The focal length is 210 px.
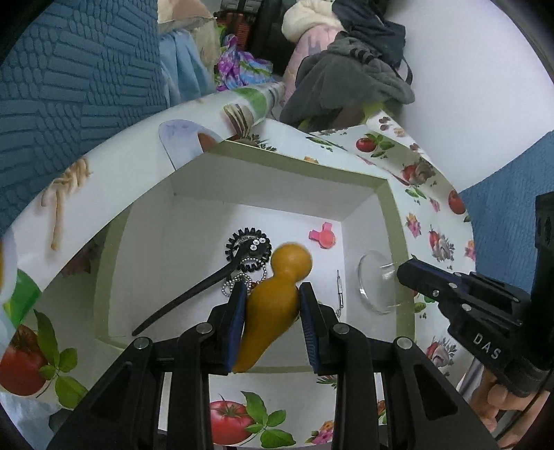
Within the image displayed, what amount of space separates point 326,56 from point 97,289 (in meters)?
0.892

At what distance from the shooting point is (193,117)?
157 millimetres

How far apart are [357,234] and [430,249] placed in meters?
0.261

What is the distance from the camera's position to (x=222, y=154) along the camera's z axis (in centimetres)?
18.5

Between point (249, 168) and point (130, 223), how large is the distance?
0.120 meters

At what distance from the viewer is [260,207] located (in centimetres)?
27.6

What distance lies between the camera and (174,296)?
20.4 centimetres

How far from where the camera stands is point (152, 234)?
0.197 meters

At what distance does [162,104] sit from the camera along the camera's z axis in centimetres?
26.2

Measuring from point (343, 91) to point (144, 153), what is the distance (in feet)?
2.285

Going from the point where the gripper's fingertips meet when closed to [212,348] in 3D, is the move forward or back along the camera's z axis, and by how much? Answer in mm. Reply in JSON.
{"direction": "back", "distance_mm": 61}

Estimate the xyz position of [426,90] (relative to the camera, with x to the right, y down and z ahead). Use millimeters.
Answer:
(660, -612, 582)

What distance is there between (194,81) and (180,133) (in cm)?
35.3

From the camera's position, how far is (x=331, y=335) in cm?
7.2

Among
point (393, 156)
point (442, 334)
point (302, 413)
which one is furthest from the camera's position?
point (393, 156)

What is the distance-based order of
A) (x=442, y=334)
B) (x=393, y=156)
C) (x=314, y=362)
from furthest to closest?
(x=393, y=156) → (x=442, y=334) → (x=314, y=362)

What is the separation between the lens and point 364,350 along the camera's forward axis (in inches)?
2.40

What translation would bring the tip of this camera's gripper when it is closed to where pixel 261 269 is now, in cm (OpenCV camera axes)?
(-1.2, 0.8, 11.2)

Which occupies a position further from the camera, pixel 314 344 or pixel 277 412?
pixel 277 412

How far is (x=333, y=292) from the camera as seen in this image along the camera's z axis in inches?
10.07

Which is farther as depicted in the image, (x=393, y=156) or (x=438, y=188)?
(x=393, y=156)

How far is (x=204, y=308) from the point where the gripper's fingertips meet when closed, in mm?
116

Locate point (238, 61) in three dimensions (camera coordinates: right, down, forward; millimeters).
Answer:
(-202, -1006, 946)

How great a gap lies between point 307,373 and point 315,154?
333 millimetres

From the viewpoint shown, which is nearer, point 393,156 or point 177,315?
point 177,315

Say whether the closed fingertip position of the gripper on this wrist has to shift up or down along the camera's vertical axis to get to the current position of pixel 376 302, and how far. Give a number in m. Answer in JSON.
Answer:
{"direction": "down", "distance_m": 0.039}

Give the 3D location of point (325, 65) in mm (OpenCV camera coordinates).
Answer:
(193, -603, 581)
